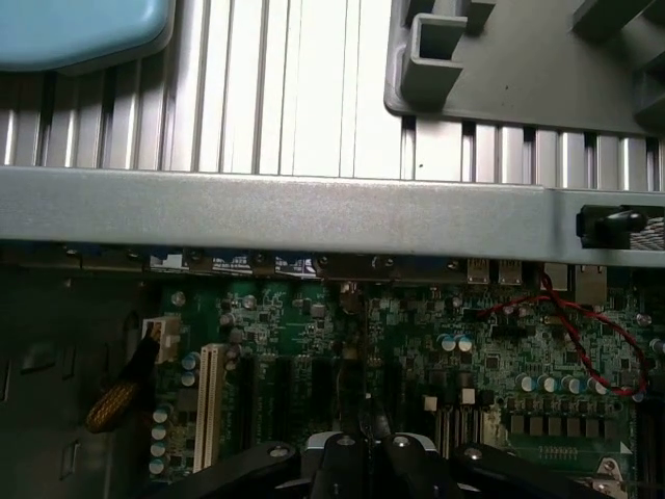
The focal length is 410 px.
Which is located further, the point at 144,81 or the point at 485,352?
the point at 144,81

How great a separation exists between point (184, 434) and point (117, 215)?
184 millimetres

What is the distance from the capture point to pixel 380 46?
265 mm

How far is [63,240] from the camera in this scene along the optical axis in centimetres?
8.9

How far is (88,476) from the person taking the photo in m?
0.188

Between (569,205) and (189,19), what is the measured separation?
0.881 feet

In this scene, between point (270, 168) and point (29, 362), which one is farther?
point (270, 168)

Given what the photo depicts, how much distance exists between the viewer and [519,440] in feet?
0.756

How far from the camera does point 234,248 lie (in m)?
0.090

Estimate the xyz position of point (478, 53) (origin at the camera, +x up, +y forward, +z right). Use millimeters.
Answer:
(130, 263, 95)

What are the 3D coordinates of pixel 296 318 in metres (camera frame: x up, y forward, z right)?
(-0.037, 0.238, -0.020)

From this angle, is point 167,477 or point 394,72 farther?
point 394,72

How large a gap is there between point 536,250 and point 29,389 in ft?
0.574

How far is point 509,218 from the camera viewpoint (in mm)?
89

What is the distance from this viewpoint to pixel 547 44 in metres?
0.264

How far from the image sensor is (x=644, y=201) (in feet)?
0.298

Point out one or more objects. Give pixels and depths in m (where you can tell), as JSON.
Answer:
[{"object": "gpu", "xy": [367, 421]}, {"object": "motherboard", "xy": [499, 355], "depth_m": 0.235}]

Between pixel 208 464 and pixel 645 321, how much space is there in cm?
26.0
